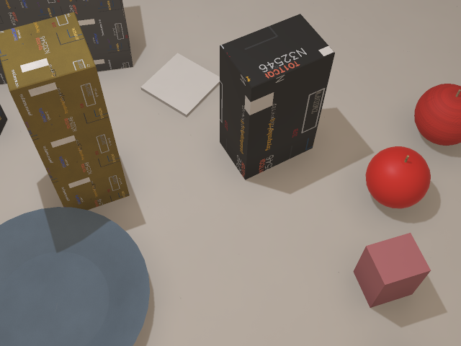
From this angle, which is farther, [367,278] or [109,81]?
[109,81]

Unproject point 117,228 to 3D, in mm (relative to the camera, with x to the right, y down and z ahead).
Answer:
(-119, 59, 613)

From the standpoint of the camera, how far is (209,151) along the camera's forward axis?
0.70 m

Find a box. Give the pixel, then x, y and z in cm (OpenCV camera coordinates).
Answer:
(272, 94), at (4.1, -7.7, 56.4)

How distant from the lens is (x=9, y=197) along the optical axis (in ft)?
2.16

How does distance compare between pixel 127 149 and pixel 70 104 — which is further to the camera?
pixel 127 149

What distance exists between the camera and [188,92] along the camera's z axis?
739mm

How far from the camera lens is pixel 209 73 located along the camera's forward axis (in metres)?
0.76

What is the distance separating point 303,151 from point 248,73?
17.9 cm

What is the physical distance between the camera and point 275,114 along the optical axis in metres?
0.60

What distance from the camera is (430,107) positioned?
2.187 ft

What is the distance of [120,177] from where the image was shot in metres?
0.63

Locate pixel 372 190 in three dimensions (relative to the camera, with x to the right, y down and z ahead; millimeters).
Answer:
(156, 19, 635)

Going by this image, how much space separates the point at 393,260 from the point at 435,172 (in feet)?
0.58

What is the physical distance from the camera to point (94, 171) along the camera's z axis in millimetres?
598

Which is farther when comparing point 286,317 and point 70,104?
point 286,317

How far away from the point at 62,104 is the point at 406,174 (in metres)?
0.35

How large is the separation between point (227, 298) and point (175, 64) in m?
0.33
